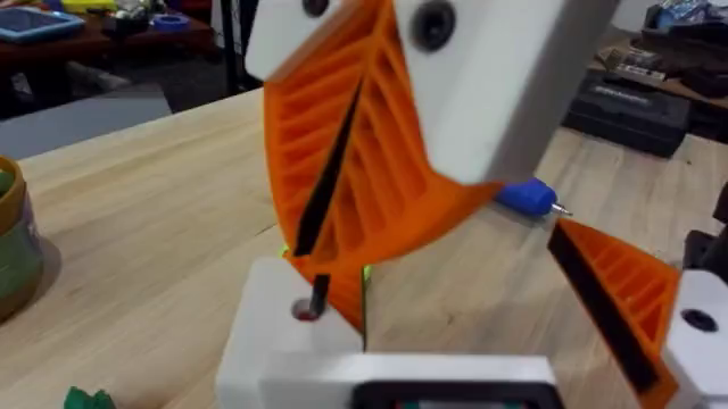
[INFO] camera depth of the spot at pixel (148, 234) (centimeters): 41.8
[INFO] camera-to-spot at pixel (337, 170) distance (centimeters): 13.9
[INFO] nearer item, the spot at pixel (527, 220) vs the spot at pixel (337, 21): spot at pixel (337, 21)
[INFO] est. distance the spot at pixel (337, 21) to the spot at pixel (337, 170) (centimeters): 4.6
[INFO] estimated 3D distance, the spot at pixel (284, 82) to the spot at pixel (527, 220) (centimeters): 42.3
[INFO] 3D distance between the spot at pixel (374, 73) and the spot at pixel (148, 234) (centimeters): 37.5
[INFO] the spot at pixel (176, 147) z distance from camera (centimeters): 56.7
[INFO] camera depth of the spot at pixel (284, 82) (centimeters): 14.6
